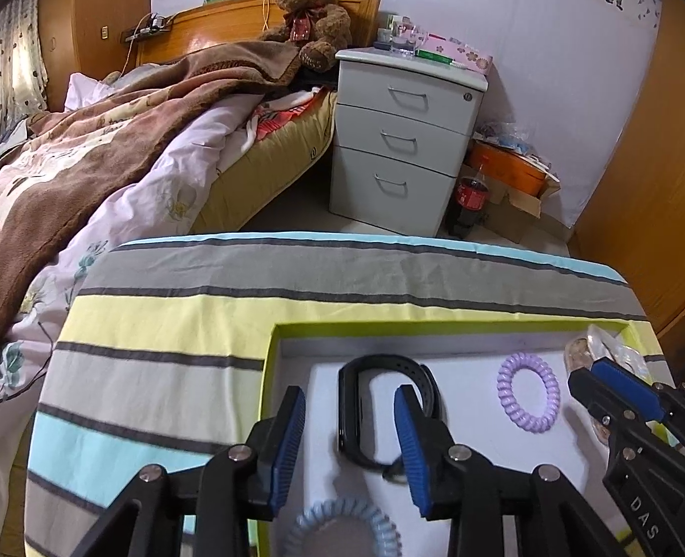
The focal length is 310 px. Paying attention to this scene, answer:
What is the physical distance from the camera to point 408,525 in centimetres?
11.0

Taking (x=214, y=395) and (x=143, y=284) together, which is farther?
(x=143, y=284)

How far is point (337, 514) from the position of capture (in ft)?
0.36

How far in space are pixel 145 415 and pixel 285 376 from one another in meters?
0.09

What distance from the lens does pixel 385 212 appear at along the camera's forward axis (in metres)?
1.00

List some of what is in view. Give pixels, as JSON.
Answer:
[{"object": "wooden headboard", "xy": [213, 24]}]

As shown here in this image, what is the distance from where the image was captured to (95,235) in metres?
0.31

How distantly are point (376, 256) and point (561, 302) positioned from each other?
0.17 metres

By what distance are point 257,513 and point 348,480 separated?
8.1cm

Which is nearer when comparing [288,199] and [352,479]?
[352,479]

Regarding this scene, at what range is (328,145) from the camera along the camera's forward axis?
85.7 centimetres

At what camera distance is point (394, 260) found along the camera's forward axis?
0.23m

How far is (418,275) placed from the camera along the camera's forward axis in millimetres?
223

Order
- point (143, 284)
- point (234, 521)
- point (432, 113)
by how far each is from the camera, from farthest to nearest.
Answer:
point (432, 113) → point (143, 284) → point (234, 521)

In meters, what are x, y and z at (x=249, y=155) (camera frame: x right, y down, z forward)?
(-0.205, -0.276, 0.620)

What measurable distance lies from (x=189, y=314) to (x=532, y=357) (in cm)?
23.1

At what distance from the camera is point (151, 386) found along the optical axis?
5.85 inches

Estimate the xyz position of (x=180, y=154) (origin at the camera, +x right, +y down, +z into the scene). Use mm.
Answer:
(-270, -216, 435)
